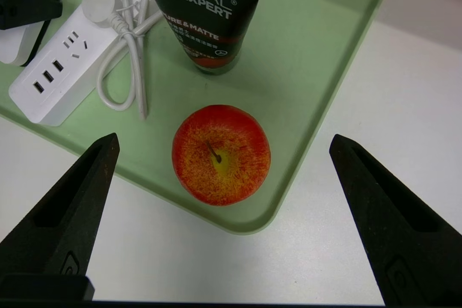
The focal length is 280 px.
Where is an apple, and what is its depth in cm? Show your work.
Location: (220, 146)
Edge pixels: (198, 110), (243, 199)
Size in the image = sqrt((243 - 198)^2 + (199 - 110)^2) = 100 px
True size: about 7.3 cm
Depth = focal length * true size / size in the image = 280 * 7.3 / 100 = 20.4 cm
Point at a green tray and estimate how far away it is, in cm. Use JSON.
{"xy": [306, 32], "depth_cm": 24.9}
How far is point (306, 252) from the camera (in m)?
0.258
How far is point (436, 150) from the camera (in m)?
0.238
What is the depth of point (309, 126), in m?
0.252
